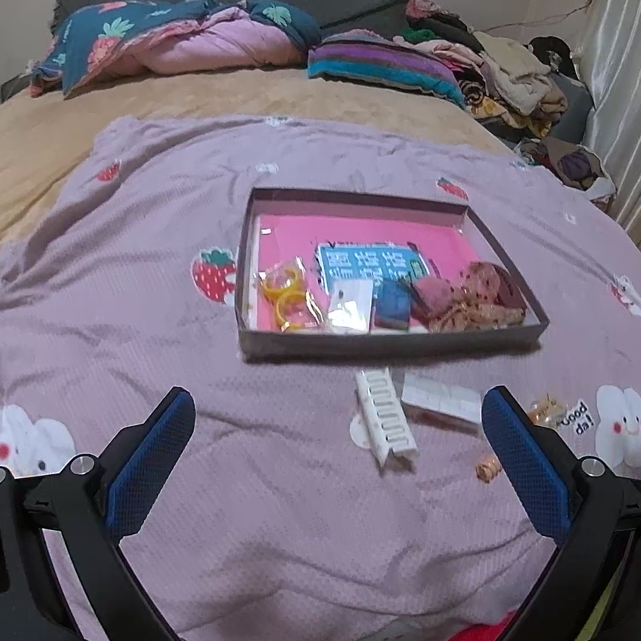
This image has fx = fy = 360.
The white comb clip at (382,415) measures 0.028 metres across.
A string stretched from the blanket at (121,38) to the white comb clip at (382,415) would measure 1.295 metres.
